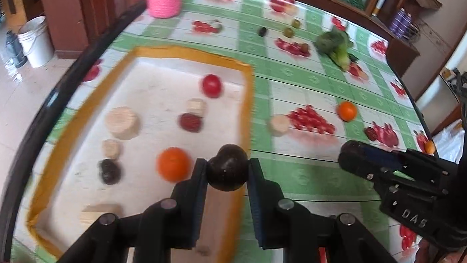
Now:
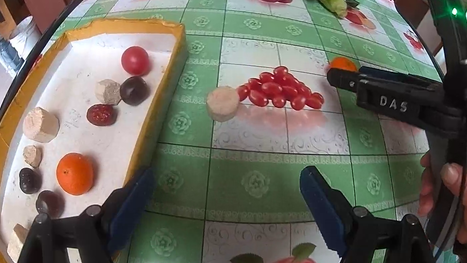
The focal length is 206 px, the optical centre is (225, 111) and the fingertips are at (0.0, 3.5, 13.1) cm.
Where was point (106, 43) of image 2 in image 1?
[177, 66]
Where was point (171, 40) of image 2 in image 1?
[240, 76]
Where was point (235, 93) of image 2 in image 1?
[286, 120]
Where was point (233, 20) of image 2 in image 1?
[273, 67]
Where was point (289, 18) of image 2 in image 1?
[310, 70]
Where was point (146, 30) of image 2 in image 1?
[219, 63]
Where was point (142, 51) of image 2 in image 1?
[219, 80]
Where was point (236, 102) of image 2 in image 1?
[287, 125]
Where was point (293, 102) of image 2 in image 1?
[318, 129]
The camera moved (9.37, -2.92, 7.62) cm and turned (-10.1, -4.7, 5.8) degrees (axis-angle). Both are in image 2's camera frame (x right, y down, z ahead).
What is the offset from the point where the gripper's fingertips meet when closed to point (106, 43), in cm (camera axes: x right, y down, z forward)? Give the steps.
Match in image 1: (177, 66)
Lens distortion: too large to triangulate
Depth ≈ 21.5 cm
Right of the camera ≈ -14.9 cm
Down from the camera ≈ -8.4 cm
Offset = (right, down, depth) - fingertips = (-14.9, -8.4, 21.5) - (0.0, 3.5, 13.1) = (-14.9, -11.9, 8.4) cm
Between the fingers? no
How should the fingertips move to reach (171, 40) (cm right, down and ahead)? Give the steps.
Match in image 1: (240, 76)
Lens distortion: small
Without the rotation = (240, 76) rotated by (10.1, 4.7, -5.8) degrees = (253, 34)
Parallax in x = 253 - 171 = 82 px
Pixels from centre = 253 - 225 = 28 px
Depth = (focal length × move right - pixels from centre × move ahead) / parallax = (206 × 9.37 - 28 × 7.62) / 82 = (1930.22 - 213.36) / 82 = 1716.86 / 82 = 20.9 cm
Right of the camera ≈ -6.0 cm
Down from the camera ≈ -7.7 cm
Offset = (right, down, depth) - fingertips = (-6.0, -7.7, 20.9) - (0.0, 3.5, 13.1) = (-6.0, -11.2, 7.8) cm
Between the fingers? no
